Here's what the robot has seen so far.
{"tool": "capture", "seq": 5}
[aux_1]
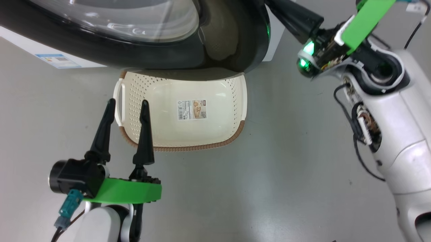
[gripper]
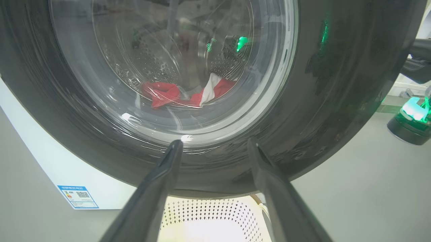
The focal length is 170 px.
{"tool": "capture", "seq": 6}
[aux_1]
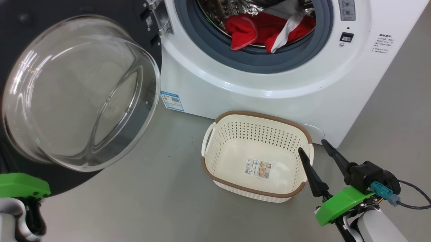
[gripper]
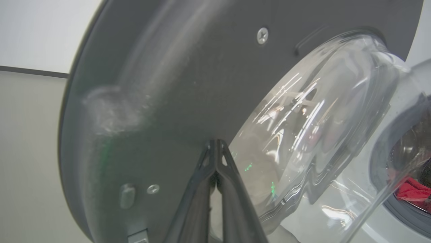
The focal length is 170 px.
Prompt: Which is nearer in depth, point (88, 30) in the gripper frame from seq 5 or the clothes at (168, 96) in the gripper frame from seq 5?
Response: Point (88, 30) in the gripper frame from seq 5.

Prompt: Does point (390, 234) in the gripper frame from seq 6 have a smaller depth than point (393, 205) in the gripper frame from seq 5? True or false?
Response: True.

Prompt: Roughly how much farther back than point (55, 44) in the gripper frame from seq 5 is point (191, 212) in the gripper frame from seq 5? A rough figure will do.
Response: Approx. 257 millimetres.

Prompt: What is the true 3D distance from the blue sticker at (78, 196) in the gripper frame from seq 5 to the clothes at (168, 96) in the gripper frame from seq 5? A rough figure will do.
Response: Approx. 373 millimetres.

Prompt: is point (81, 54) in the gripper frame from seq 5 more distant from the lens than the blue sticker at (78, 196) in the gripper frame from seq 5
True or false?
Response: False.

